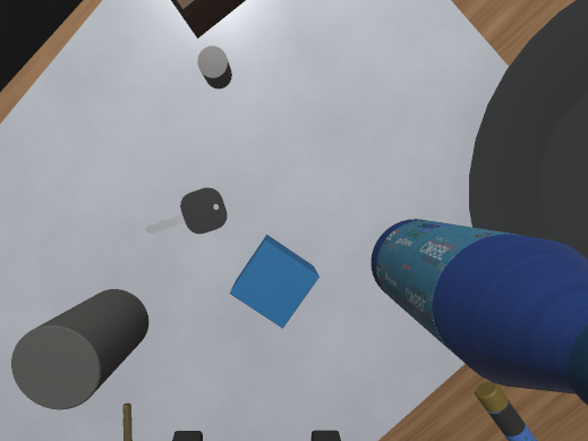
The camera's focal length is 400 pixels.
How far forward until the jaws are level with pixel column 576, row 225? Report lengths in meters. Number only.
0.135

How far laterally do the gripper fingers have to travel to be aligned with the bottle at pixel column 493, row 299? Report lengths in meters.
right: 0.078

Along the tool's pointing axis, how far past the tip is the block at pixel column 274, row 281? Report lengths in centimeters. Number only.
10.3

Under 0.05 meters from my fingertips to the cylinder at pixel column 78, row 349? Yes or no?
No

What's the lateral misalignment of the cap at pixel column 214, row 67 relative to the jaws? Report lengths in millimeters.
left: 23

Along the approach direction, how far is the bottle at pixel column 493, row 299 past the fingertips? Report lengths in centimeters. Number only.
0.6

